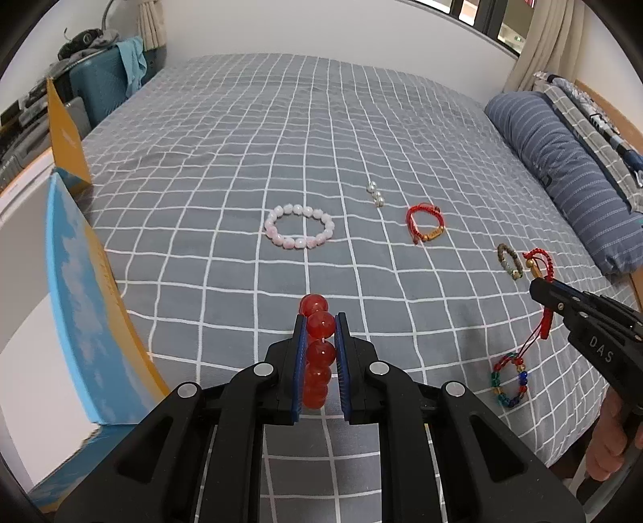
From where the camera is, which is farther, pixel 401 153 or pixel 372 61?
pixel 372 61

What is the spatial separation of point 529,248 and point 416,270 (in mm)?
289

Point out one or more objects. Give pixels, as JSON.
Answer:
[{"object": "multicolour bead bracelet", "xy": [508, 380]}, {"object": "red bead bracelet", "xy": [318, 354]}]

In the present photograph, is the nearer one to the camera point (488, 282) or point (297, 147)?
point (488, 282)

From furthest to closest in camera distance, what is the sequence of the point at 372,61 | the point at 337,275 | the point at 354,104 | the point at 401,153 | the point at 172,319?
the point at 372,61, the point at 354,104, the point at 401,153, the point at 337,275, the point at 172,319

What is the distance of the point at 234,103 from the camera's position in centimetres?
51.4

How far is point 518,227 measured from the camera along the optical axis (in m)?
0.368

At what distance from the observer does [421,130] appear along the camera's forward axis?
0.567 metres

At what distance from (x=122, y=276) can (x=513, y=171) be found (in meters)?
0.959

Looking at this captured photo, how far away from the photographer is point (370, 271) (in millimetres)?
254

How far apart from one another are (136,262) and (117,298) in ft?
0.172

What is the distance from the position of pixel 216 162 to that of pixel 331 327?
34.5cm

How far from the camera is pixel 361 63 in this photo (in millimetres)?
790

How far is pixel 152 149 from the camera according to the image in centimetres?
35.3

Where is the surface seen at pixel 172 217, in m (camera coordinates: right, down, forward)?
(-0.179, -0.058, 0.259)

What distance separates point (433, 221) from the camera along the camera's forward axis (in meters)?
0.322

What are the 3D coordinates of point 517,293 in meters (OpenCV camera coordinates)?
(0.280, 0.041, 0.266)

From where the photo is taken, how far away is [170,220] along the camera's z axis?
0.256 m
